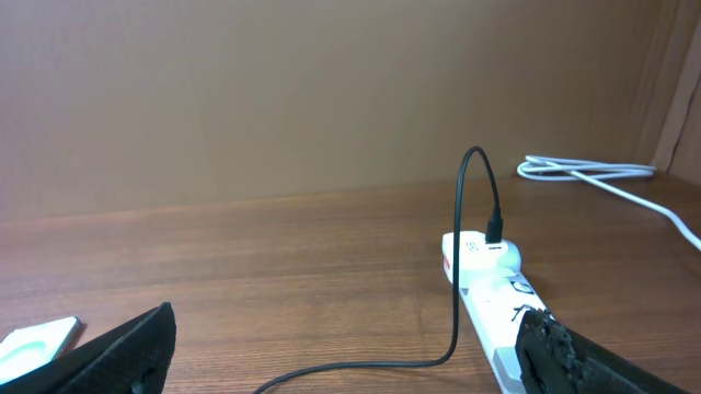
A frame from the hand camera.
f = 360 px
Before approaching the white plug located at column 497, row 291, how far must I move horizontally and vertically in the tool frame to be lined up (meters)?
It's 0.140 metres to the right and 0.148 metres down in the gripper's frame.
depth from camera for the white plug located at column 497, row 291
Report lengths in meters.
About 0.332 metres from the camera.
